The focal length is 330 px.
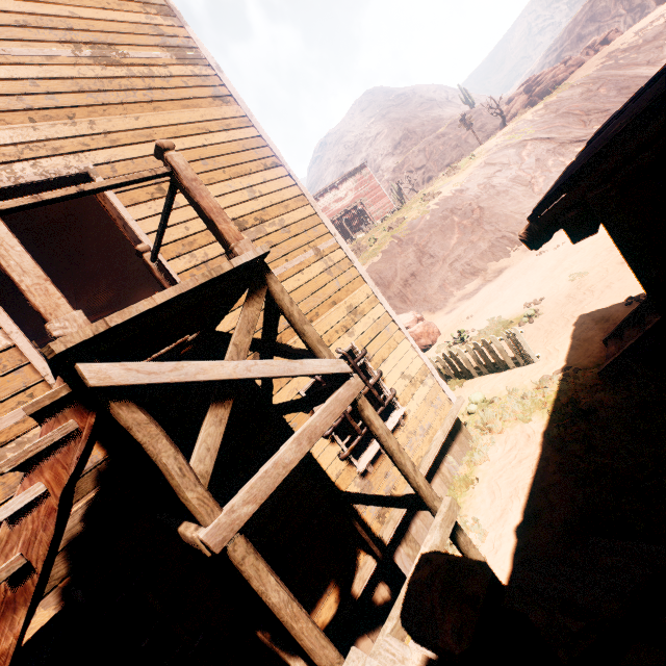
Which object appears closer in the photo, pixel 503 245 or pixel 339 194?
pixel 503 245

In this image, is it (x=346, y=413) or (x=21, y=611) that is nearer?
(x=21, y=611)

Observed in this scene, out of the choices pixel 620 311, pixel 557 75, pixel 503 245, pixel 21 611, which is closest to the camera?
pixel 21 611

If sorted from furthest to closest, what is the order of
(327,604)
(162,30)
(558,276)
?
(558,276) > (162,30) > (327,604)

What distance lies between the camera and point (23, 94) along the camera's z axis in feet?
13.5

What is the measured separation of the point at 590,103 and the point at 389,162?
42.6 metres

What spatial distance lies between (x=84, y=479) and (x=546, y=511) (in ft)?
18.7

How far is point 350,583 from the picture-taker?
434 centimetres

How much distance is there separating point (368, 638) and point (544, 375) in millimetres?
5885

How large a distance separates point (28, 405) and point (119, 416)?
0.44 metres

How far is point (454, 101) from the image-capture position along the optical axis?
65.9 meters

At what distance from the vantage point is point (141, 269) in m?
11.6

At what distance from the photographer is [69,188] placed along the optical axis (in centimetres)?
224

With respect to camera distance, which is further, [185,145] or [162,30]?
[162,30]

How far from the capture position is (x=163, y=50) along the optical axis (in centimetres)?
554

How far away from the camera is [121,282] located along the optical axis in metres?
11.5

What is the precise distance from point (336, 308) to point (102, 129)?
4142 mm

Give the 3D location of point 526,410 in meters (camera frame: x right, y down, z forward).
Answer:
(3.84, 1.54, 6.62)

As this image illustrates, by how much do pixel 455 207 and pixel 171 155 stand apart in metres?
21.9

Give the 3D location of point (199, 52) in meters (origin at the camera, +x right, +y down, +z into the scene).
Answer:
(-2.40, -5.03, 5.97)

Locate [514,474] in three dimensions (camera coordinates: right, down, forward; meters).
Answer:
(3.02, 2.34, 5.54)

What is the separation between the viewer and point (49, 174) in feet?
12.7

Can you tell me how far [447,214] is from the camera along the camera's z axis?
2142 centimetres
